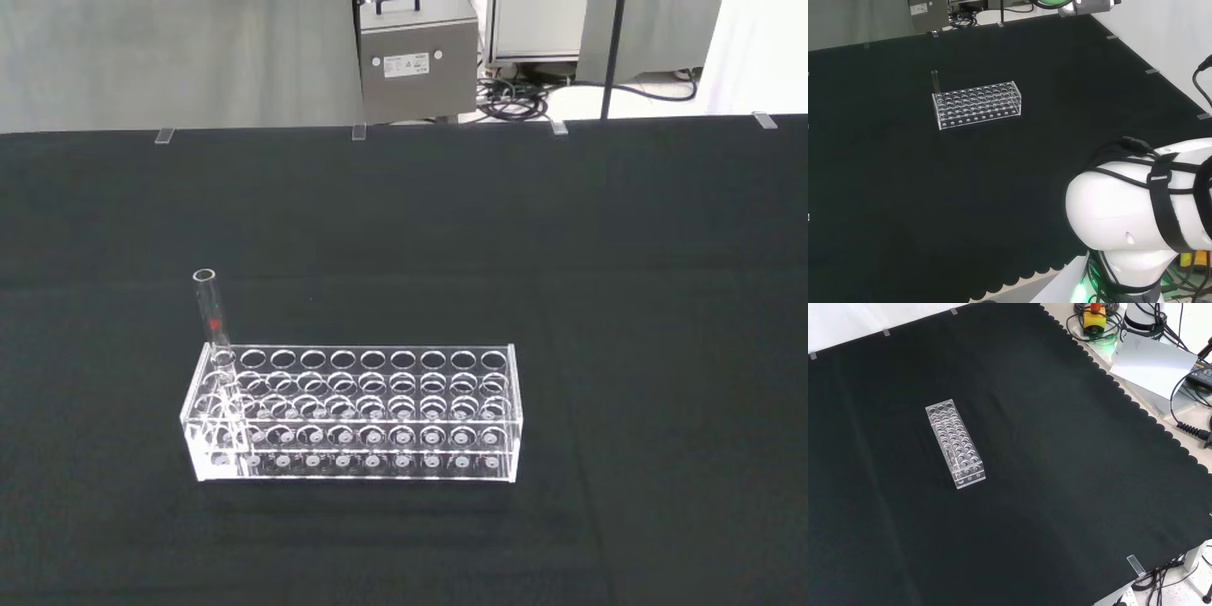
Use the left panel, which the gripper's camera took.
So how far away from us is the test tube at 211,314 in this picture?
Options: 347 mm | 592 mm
592 mm
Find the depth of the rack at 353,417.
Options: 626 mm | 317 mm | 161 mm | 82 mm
626 mm
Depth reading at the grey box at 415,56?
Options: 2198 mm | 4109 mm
2198 mm
